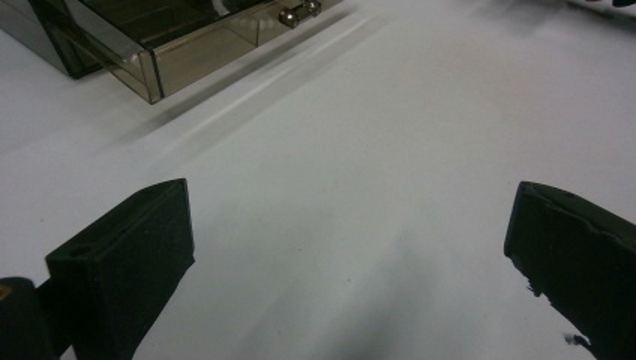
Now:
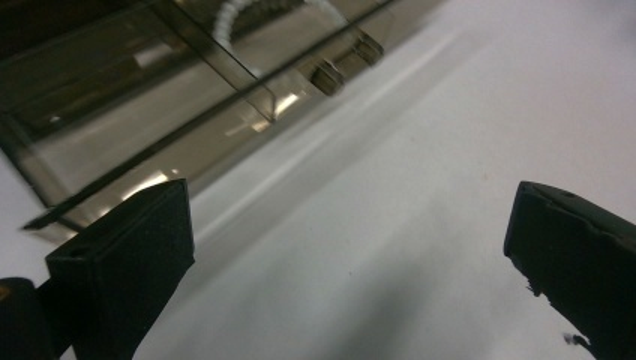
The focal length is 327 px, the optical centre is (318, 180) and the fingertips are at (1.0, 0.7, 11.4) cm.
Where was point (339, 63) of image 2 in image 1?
[295, 11]
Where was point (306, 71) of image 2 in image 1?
[275, 14]
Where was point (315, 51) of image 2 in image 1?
[278, 1]
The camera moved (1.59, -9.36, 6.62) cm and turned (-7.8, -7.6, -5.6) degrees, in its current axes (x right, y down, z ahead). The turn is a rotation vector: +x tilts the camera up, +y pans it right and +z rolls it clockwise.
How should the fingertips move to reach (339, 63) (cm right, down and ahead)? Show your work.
Same point in image 1: (295, 11)
Lens distortion: small
Corrected for the turn = (295, 11) rotated by (7.8, 7.6, 5.6) degrees = (359, -50)
Disparity in y = -50 - 63 = -113 px
Pixels from centre = -50 - 180 = -230 px
Depth = (focal length × move down - pixels from centre × move ahead) / disparity = (327 × (-9.36) - (-230) × 6.62) / (-113) = (-3060.72 - (-1522.6)) / (-113) = -1538.12 / (-113) = 13.6 cm
Right of the camera = (x - centre x) × depth / focal length = (339 - 318) × 13.6 / 327 = 0.9 cm
Down from the camera = (y - centre y) × depth / focal length = (63 - 180) × 13.6 / 327 = -4.9 cm
Offset = (right, down, depth) - fingertips = (0.9, -4.9, 13.6) - (1.0, 0.7, 11.4) = (-0.1, -5.6, 2.2) cm
Would the fingertips close on that exact spot? no
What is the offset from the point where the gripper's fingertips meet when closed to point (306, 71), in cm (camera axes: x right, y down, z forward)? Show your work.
Same point in image 1: (275, 14)
Lens distortion: small
Corrected for the turn = (275, 14) rotated by (7.8, 7.6, 5.6) degrees = (337, -47)
Disparity in y = -47 - 71 = -118 px
Pixels from centre = -47 - 180 = -227 px
Depth = (focal length × move down - pixels from centre × move ahead) / disparity = (327 × (-9.36) - (-227) × 6.62) / (-118) = (-3060.72 - (-1502.74)) / (-118) = -1557.98 / (-118) = 13.2 cm
Right of the camera = (x - centre x) × depth / focal length = (306 - 318) × 13.2 / 327 = -0.5 cm
Down from the camera = (y - centre y) × depth / focal length = (71 - 180) × 13.2 / 327 = -4.4 cm
Offset = (right, down, depth) - fingertips = (-0.5, -4.4, 13.2) - (1.0, 0.7, 11.4) = (-1.5, -5.1, 1.8) cm
Would the fingertips close on that exact spot? no
